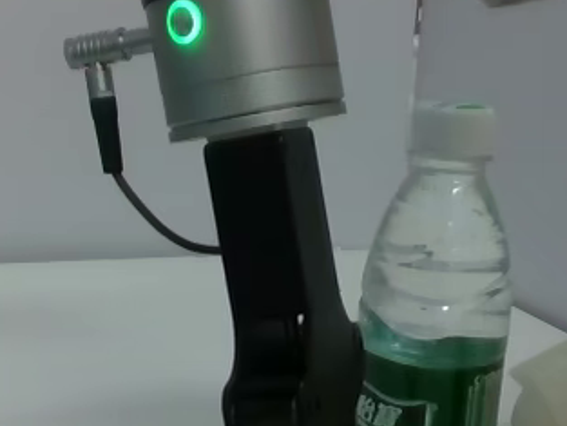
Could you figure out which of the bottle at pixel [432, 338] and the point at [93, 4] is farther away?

the point at [93, 4]

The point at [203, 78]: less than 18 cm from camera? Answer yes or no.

no

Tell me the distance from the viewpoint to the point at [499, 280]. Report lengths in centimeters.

approx. 41.5 cm

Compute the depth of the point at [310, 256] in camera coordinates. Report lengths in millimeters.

approx. 329 mm

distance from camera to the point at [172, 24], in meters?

approx. 0.319 m

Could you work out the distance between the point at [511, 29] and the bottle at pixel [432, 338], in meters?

approx. 0.440 m

